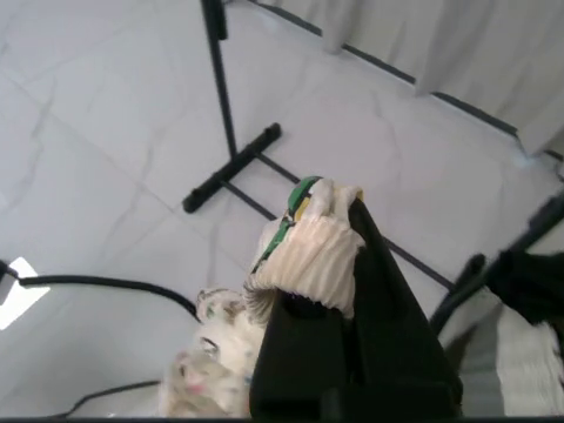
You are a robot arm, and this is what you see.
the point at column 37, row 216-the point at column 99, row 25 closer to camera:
The point at column 37, row 216.
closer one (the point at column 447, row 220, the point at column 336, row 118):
The point at column 447, row 220.
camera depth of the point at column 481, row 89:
4.0 ft.
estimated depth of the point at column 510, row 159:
3.9 ft.
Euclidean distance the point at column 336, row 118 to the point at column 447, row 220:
1.6 ft.
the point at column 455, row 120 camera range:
4.2 ft.
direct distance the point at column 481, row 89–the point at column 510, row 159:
0.8 ft.
